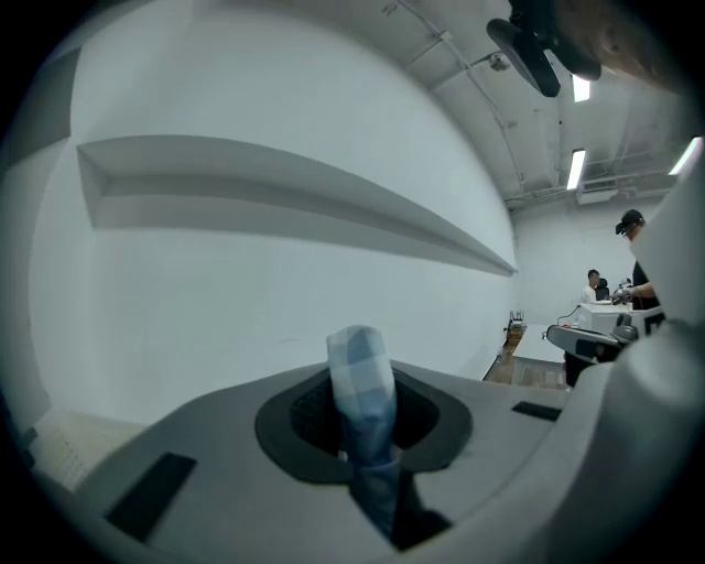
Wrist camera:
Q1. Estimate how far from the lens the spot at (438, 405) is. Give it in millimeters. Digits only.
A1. 54

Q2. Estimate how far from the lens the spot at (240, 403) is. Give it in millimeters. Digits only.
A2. 51

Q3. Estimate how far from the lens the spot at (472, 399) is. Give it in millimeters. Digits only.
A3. 54

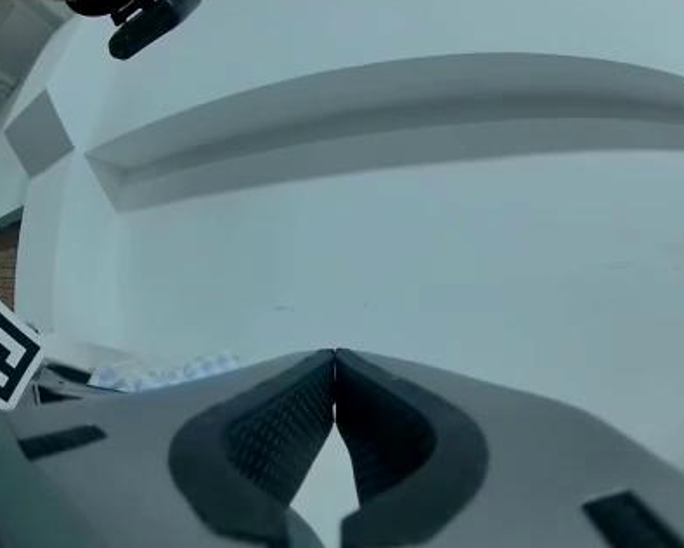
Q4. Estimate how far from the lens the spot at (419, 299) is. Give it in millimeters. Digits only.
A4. 522

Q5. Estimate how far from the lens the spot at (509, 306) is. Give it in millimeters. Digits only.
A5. 493

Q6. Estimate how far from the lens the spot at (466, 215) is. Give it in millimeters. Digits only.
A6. 506

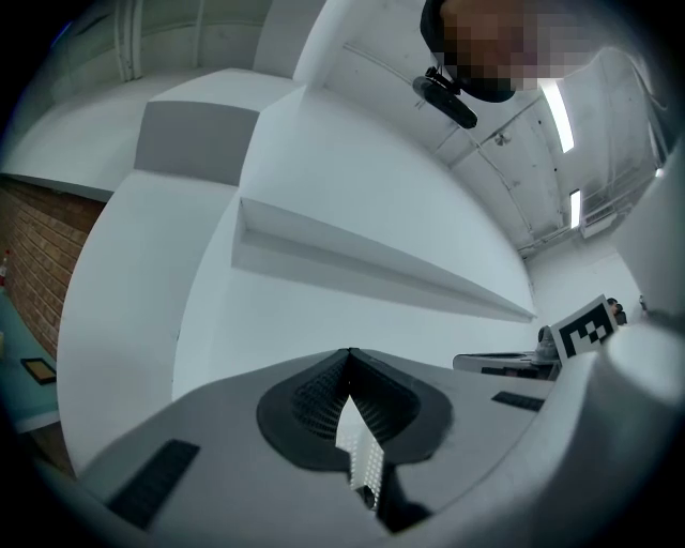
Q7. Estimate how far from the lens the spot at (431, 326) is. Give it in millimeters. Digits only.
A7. 732

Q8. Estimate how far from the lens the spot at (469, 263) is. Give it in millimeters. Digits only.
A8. 820

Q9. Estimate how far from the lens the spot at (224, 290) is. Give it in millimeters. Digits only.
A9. 408

